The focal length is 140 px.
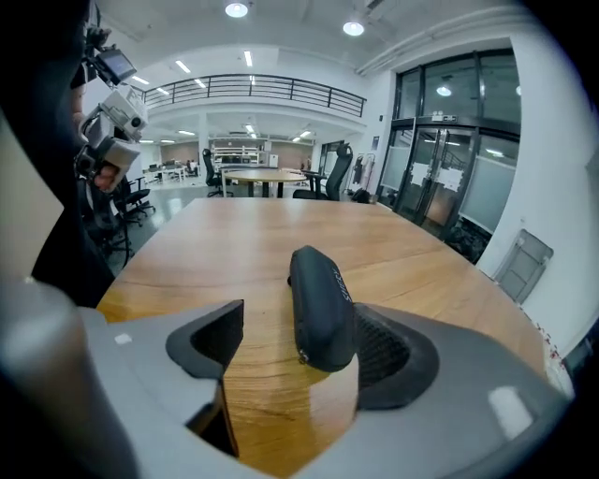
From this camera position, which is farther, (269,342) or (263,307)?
(263,307)

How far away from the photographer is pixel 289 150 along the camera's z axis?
17.007 feet

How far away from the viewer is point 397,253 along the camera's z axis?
310mm

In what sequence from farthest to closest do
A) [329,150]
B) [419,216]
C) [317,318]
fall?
[329,150] > [419,216] > [317,318]

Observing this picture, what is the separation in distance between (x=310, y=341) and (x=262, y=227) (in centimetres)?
29.6

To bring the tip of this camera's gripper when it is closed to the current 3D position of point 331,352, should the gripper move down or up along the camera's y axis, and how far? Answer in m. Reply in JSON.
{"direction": "down", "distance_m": 0.039}

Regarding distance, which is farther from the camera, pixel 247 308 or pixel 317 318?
pixel 247 308

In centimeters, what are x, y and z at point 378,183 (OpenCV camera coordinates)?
(245.7, -153.8, 380.0)

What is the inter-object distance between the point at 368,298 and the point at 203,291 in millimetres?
236

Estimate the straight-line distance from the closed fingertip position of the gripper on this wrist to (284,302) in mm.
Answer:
77

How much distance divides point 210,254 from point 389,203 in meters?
4.447

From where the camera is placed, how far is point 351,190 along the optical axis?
4577 mm

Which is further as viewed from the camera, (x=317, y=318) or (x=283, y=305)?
(x=283, y=305)

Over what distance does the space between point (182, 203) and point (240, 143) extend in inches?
119.42

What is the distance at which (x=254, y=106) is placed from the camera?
3.056 m

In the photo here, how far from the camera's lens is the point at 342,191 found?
488.7 centimetres

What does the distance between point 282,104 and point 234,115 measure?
151.4 centimetres

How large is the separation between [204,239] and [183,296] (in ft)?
0.510

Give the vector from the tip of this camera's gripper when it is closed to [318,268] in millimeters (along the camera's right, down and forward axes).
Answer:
(32, -14, 55)

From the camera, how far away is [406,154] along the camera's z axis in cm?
278.9

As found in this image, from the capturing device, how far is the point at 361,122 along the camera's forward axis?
139.51 inches

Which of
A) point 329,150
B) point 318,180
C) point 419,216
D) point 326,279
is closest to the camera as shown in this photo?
point 326,279

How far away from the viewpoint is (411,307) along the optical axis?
6.67 inches

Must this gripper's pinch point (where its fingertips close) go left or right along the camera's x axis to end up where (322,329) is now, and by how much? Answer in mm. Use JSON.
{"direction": "right", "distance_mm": 27}

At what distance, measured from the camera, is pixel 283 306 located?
0.551 ft

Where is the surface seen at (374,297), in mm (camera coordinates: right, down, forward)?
(118, 95, 189)

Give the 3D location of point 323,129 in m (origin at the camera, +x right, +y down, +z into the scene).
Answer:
(0.924, -3.736, 4.303)
